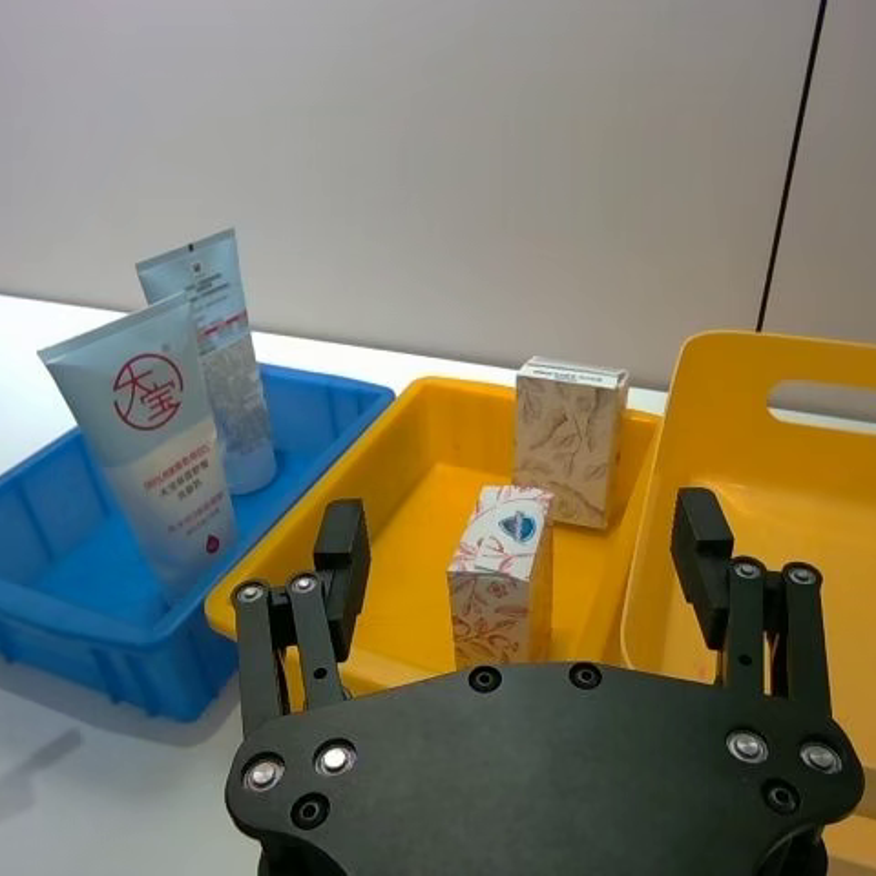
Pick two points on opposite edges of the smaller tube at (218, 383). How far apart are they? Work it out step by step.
True size ≈ 15.5 cm
Endpoints: (184, 247), (246, 493)
Apparent size = √((246 − 184)² + (493 − 247)²) = 254 px
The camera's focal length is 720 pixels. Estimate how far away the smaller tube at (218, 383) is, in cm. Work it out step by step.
Distance from the camera = focal length × true size ÷ apparent size = 720 × 15.5 ÷ 254 = 43.9 cm
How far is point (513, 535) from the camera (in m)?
0.28
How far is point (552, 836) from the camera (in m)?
0.10
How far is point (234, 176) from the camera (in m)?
0.60
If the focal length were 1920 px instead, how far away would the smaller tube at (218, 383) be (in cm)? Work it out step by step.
Distance from the camera = focal length × true size ÷ apparent size = 1920 × 15.5 ÷ 254 = 117.2 cm
